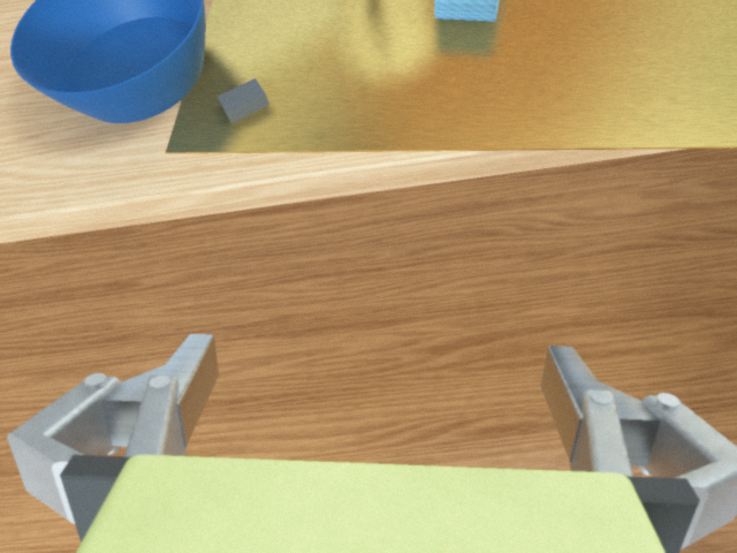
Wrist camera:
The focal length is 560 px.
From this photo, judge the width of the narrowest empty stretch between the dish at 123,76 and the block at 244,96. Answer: Approximately 2.5 centimeters
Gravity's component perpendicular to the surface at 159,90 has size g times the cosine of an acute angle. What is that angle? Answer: Approximately 68°
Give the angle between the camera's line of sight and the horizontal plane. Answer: Approximately 62°
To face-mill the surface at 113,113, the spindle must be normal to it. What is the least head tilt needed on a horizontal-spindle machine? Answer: Approximately 24°
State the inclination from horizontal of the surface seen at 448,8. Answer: Approximately 90°
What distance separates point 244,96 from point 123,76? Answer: Approximately 10.1 centimeters
